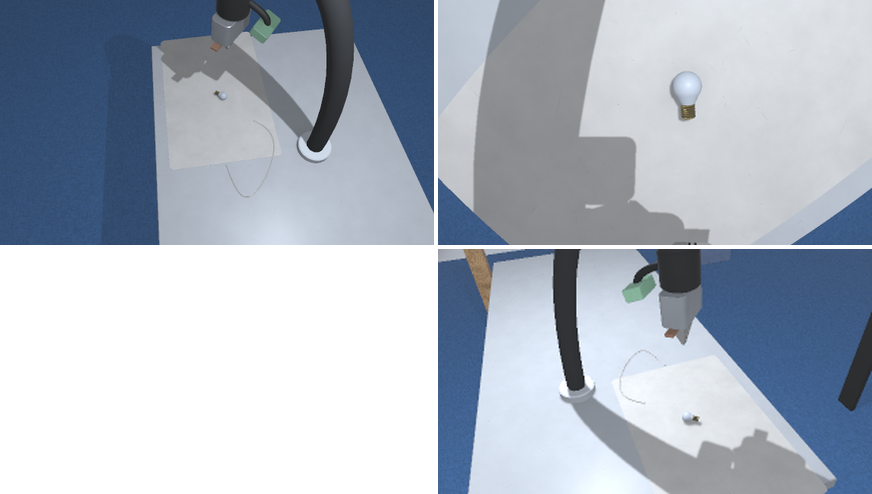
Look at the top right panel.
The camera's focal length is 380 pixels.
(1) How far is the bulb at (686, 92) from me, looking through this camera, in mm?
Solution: 291 mm or so.
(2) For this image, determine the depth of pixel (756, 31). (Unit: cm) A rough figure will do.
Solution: Close to 29 cm.
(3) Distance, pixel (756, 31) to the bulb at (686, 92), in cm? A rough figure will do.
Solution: About 8 cm.
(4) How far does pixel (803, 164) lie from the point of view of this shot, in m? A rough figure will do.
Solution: Approximately 0.34 m.
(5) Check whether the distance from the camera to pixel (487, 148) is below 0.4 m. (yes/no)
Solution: Yes
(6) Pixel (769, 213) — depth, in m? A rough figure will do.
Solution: Around 0.36 m.
